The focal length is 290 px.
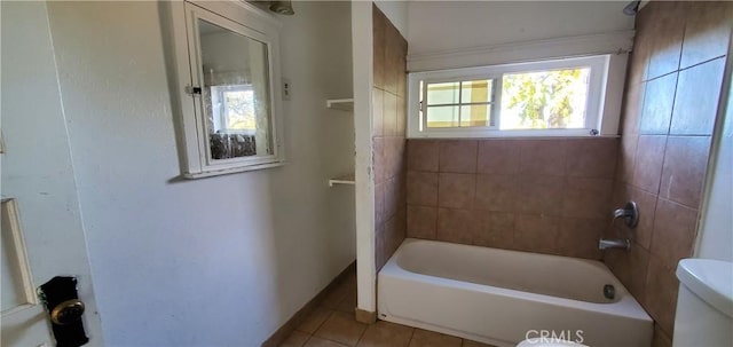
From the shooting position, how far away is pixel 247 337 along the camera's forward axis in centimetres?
145

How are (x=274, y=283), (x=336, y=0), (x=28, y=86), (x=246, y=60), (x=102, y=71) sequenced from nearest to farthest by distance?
(x=28, y=86) < (x=102, y=71) < (x=246, y=60) < (x=274, y=283) < (x=336, y=0)

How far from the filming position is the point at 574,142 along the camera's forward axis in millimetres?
1878

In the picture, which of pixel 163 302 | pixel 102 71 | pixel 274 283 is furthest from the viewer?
pixel 274 283

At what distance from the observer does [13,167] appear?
472 millimetres

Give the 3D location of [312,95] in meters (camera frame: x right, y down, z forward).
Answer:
(-0.35, -0.49, 1.81)

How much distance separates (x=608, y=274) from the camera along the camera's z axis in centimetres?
178

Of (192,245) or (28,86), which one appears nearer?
(28,86)

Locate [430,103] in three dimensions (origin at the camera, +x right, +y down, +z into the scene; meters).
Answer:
(0.50, -0.55, 2.25)

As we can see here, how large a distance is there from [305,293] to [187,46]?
1543mm

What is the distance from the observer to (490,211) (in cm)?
213

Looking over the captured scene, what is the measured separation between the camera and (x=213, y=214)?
3.99 feet

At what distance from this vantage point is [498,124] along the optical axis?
6.80ft

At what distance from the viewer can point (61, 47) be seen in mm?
770

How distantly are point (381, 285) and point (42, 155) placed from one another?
166 centimetres

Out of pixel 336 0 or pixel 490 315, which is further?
pixel 336 0

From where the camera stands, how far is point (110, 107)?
34.3 inches

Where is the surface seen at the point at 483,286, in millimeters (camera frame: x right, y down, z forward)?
(687, 664, 1668)

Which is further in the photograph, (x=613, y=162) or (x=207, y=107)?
(x=613, y=162)

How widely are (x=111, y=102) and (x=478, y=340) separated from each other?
2035mm

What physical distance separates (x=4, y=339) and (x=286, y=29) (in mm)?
1541

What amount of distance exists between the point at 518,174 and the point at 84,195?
2.24 metres

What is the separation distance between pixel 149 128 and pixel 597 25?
2.39 meters
